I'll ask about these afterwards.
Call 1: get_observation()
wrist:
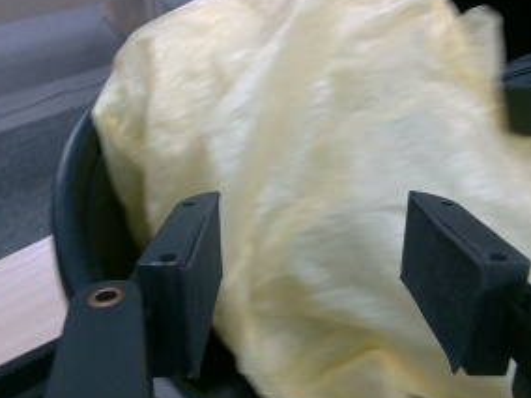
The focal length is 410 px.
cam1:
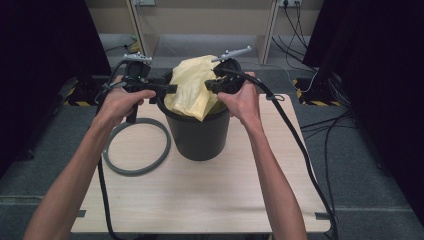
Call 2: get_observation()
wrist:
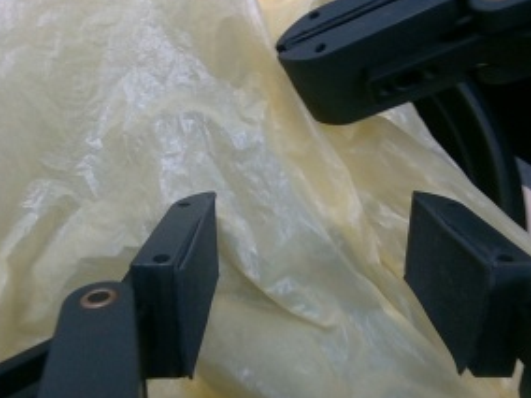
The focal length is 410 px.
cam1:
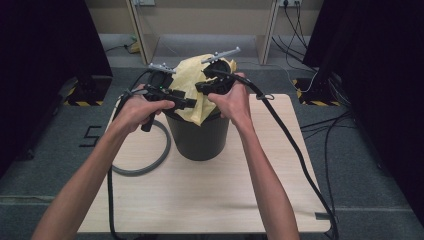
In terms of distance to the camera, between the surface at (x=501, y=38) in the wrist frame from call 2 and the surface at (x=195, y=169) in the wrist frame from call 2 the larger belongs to the surface at (x=195, y=169) in the wrist frame from call 2.
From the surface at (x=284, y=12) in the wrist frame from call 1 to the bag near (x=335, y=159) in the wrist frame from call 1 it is 8 cm.
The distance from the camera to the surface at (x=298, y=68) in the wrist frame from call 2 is 10 cm.
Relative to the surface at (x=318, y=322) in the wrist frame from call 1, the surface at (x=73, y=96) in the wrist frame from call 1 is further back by 149 cm.
